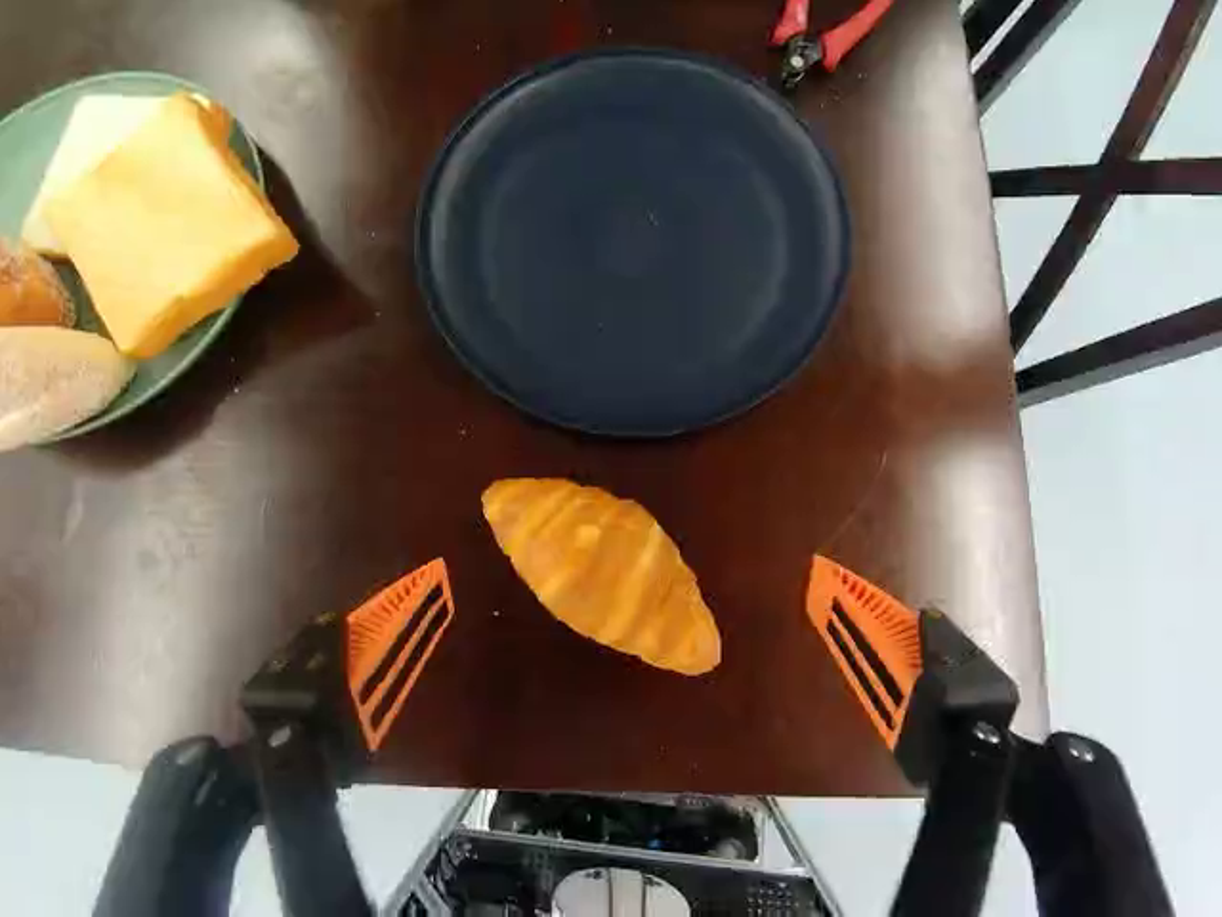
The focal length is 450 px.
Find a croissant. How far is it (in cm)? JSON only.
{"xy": [604, 574], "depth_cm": 21.2}
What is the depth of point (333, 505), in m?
0.26
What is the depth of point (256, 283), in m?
0.29
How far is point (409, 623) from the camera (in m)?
0.15
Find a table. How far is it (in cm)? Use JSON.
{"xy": [382, 497], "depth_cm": 26.3}
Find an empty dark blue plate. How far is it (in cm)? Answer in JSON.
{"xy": [632, 239], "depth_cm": 29.0}
